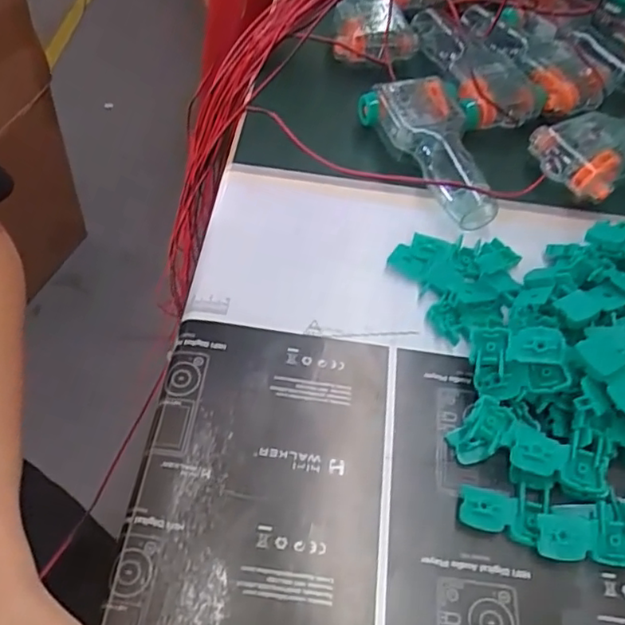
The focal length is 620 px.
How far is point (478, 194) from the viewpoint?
0.355m

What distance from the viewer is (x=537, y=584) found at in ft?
0.865

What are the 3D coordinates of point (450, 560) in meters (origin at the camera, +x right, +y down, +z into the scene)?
(0.059, 0.107, 0.267)

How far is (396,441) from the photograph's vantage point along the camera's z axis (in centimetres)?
30.0

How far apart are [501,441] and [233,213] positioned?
0.215m

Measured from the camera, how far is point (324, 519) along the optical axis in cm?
27.3

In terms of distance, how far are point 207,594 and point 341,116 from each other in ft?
1.206

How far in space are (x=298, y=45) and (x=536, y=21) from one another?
17.9 cm

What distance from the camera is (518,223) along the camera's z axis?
39.0cm

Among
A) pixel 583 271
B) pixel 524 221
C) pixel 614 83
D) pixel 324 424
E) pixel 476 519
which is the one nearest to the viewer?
pixel 476 519

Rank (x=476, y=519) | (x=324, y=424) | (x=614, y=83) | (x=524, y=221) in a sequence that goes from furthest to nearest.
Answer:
(x=614, y=83) → (x=524, y=221) → (x=324, y=424) → (x=476, y=519)

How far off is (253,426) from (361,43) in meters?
0.297

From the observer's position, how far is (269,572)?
10.18 inches

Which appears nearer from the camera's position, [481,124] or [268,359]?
[268,359]

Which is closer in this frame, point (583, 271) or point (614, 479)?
point (614, 479)

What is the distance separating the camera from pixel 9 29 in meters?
0.870

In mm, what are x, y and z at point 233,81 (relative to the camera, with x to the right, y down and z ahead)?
(-61, -176, 472)

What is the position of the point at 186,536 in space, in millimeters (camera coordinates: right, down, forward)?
(-54, 96, 266)

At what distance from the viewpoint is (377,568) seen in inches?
10.37

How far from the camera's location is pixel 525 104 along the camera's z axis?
424 mm

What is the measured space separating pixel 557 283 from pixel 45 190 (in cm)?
96.7

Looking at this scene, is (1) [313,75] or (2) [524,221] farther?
(1) [313,75]

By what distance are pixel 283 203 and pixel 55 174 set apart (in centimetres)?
79.8
